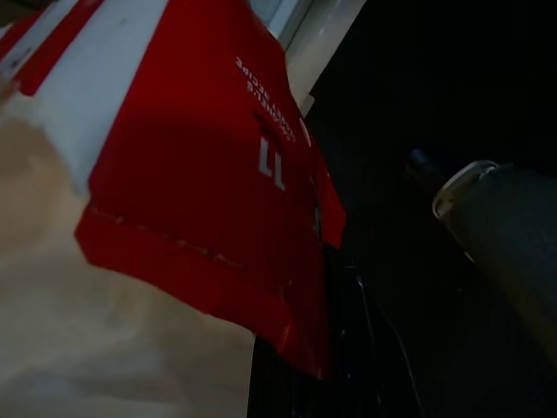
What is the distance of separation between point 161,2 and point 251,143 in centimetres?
3.1

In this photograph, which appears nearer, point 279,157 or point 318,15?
point 279,157

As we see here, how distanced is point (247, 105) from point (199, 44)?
1.4 centimetres

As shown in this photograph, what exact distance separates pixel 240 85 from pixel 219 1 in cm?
2.0

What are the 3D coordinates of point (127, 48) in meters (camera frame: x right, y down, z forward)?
(-0.026, -0.028, 0.069)

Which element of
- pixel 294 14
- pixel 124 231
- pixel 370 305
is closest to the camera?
pixel 124 231

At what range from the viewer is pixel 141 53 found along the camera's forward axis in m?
0.067

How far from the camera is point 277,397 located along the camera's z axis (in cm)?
6.1

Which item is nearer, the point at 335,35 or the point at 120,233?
the point at 120,233

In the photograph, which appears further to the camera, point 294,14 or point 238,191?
point 294,14

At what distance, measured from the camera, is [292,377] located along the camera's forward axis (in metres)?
0.062

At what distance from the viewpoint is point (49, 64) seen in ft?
0.249

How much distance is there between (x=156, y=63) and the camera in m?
0.068

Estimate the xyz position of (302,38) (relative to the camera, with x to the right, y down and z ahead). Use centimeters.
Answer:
(3.7, -25.5, 58.5)

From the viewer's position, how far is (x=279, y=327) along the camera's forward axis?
0.198 feet

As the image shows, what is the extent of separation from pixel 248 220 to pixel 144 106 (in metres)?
0.025

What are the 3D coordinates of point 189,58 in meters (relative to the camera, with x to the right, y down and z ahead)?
(-0.016, -0.028, 0.073)

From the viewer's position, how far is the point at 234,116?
7.5 cm

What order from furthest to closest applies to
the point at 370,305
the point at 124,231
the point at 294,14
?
the point at 294,14, the point at 370,305, the point at 124,231

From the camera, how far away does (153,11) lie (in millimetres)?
73

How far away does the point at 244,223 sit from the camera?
2.52 inches

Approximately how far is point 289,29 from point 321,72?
0.080 metres
